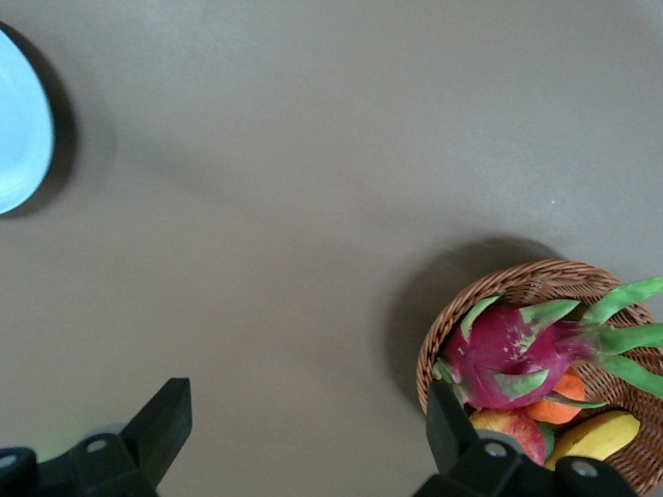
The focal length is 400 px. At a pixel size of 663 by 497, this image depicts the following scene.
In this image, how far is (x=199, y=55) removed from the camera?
1.237 ft

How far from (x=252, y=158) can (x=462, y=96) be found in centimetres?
21.6

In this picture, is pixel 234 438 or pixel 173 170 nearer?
pixel 173 170

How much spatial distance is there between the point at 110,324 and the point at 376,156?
0.356 metres

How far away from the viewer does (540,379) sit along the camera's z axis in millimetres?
334

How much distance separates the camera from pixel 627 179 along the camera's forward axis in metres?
0.412

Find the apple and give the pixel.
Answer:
[511, 430]

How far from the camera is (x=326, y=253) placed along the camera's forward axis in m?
0.436

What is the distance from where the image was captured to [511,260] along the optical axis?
438 mm

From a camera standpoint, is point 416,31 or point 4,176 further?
point 4,176

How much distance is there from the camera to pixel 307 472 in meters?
0.527

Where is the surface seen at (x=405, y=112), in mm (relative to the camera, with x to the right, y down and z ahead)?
(69, -138, 392)

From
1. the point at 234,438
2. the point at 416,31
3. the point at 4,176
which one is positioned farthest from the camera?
the point at 234,438

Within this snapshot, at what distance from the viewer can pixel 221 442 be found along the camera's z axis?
512 mm

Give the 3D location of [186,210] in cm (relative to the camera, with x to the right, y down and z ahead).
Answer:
(-15.5, -4.4, 42.2)

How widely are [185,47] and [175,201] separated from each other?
0.149m

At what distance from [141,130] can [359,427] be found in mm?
423

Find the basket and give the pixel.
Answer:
(540, 280)

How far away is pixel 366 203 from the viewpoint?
420 mm

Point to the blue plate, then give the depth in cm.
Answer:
(18, 125), 39.0 cm
